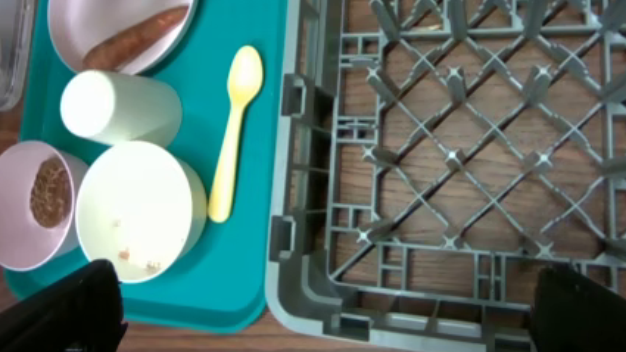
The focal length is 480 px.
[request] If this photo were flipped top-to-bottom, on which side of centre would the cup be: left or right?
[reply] Left.
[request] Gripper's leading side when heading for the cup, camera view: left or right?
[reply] Left.
